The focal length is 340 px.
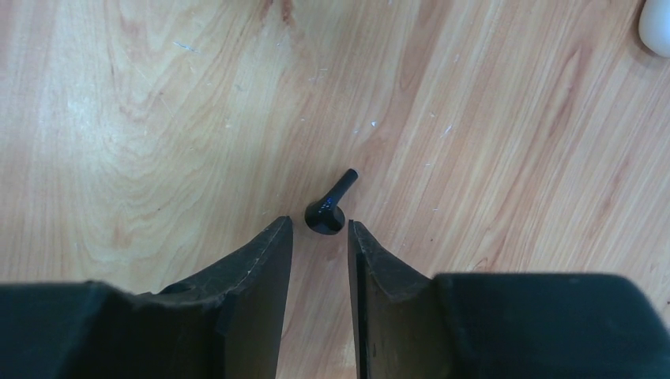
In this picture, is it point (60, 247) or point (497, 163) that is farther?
point (497, 163)

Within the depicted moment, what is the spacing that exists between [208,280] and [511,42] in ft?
0.558

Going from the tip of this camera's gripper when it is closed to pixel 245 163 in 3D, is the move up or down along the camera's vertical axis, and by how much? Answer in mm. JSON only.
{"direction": "up", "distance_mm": 28}

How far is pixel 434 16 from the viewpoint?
147 mm

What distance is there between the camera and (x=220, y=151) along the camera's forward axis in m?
0.134

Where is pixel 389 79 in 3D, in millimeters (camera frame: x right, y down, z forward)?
(26, -47, 148)

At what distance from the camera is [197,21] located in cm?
11.8

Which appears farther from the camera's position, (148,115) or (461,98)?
(461,98)

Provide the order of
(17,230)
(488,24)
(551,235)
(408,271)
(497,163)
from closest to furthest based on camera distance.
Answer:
(408,271)
(17,230)
(488,24)
(497,163)
(551,235)

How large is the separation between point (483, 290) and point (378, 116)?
0.126m

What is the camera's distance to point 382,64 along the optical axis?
5.72 inches

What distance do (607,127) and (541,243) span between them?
0.080 metres

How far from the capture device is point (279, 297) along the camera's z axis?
0.121 metres

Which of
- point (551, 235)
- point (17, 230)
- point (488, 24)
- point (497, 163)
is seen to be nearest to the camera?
point (17, 230)

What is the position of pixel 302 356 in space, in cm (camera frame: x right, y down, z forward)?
(-1.5, 8.9, 17.8)

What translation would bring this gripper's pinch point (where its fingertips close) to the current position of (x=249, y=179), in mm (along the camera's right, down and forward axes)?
(-28, -21, -8)

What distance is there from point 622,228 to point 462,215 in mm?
146

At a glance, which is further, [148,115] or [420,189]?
[420,189]

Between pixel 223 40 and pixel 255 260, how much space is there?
80 millimetres

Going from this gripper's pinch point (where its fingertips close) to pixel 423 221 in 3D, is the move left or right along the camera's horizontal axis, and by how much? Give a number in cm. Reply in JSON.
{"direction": "right", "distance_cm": 5.4}

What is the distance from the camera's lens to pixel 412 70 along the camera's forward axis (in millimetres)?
151

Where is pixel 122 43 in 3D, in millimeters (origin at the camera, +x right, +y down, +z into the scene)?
(-70, -49, 113)

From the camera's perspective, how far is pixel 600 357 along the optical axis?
1.16 inches

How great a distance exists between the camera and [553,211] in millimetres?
209

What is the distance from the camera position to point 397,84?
0.493ft

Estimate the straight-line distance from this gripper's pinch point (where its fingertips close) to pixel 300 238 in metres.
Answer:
0.013

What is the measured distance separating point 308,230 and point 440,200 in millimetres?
72
